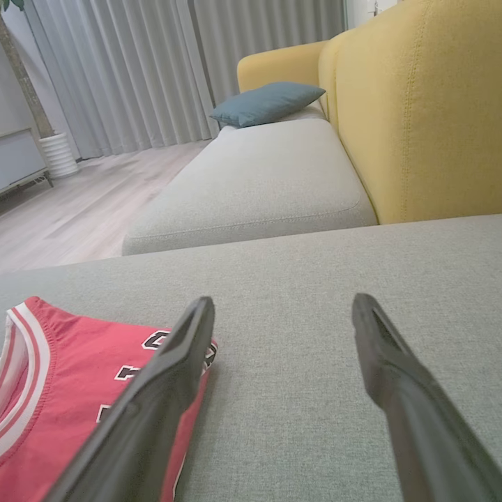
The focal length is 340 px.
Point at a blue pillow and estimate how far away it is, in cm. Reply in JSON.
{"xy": [267, 103], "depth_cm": 165.3}
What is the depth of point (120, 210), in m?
2.060
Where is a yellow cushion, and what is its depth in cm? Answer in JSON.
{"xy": [468, 72], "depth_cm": 48.8}
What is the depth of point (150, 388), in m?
0.076
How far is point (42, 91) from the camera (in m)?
3.351
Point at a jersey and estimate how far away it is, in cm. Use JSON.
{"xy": [31, 410], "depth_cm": 25.4}
